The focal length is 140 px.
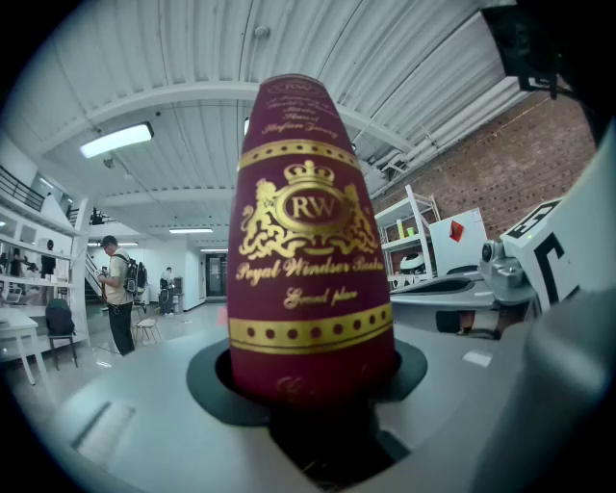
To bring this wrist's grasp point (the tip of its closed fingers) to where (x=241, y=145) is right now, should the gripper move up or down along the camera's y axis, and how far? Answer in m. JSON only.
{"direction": "up", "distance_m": 1.392}

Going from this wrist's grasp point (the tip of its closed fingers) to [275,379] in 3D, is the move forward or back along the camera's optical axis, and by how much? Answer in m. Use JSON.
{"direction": "back", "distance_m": 0.058}

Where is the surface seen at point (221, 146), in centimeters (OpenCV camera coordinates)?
(-114.5, -132.7, 156.5)

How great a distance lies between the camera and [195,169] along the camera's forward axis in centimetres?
183.6

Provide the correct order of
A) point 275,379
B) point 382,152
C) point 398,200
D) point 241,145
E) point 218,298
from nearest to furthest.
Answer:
1. point 275,379
2. point 241,145
3. point 382,152
4. point 398,200
5. point 218,298

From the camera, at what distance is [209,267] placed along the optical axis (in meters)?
5.440

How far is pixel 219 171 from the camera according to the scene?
2.027 metres

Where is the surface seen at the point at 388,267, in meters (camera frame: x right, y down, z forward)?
(1.362, 0.364, 2.251)

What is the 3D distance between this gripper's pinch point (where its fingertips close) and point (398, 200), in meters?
2.655

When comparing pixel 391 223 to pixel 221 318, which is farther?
pixel 391 223

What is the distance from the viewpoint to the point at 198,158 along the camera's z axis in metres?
1.639

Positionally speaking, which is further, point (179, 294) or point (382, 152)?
point (179, 294)

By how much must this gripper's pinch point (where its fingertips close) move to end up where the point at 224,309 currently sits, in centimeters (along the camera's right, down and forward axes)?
(-92.7, 66.0, 130.8)

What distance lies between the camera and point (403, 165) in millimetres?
1734

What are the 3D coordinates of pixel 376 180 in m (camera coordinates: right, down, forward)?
(1.146, -1.076, 2.154)

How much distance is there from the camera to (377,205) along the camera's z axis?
2.583 meters

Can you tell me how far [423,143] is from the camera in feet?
4.289

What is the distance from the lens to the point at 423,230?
123.7 cm

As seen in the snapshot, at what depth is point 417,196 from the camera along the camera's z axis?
1390 mm

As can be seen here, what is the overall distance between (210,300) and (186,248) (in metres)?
2.413

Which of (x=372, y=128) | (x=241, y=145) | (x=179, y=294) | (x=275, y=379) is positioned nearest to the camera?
(x=275, y=379)

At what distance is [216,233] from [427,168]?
19.488ft

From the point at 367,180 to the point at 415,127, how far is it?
106.7 centimetres

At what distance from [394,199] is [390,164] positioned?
0.681 metres

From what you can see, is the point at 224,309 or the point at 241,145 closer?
the point at 224,309

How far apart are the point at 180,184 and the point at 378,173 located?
341.9 cm

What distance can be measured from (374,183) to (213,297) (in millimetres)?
6852
